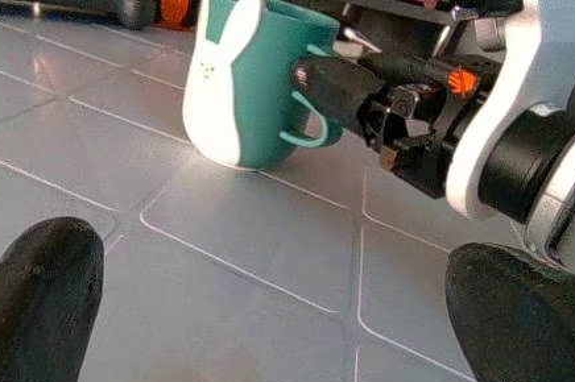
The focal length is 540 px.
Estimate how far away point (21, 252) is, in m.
0.082
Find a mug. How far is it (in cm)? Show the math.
Pixel: (244, 116)
Opposite edges: (252, 167), (283, 3)
Apparent span = √((283 - 252)² + (167 - 3)²) = 167 px
Real span ≈ 10.2 cm
Distance from the camera = focal length × real span / apparent span = 540 × 10.2 / 167 = 33.0 cm
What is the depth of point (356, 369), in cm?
19.4
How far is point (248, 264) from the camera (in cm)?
23.7
